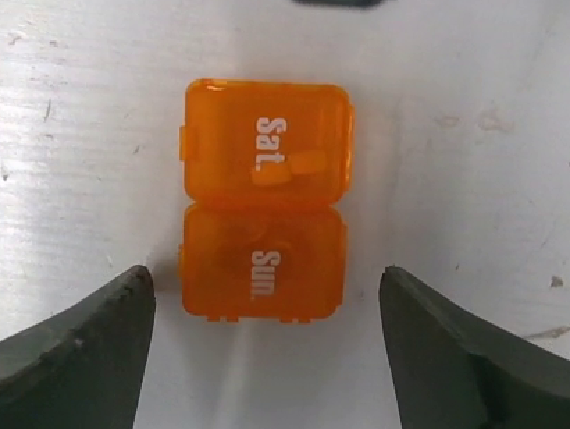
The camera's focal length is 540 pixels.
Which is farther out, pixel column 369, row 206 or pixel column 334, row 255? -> pixel column 369, row 206
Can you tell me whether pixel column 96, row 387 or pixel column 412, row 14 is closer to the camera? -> pixel column 96, row 387
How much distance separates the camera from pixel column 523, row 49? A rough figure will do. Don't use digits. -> one hundred fifty-two millimetres
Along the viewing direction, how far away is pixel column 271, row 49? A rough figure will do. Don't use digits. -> one hundred forty-six millimetres
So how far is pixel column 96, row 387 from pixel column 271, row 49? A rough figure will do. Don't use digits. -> ninety-five millimetres
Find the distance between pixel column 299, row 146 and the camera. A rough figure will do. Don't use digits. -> one hundred twenty-eight millimetres
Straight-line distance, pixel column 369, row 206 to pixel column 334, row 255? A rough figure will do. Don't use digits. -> twenty-seven millimetres
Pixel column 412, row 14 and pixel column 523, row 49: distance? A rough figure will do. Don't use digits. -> thirty-four millimetres
